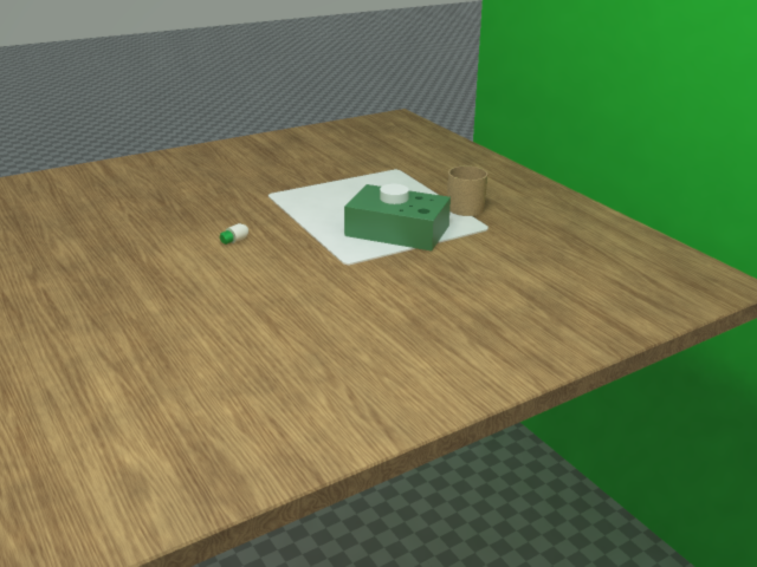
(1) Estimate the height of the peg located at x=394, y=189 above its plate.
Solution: 0.5 inches.
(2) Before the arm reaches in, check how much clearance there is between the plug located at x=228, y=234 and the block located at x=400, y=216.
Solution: 5.0 inches.
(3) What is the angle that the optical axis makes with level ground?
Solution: 29 deg.
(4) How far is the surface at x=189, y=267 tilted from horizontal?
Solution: 0 deg.
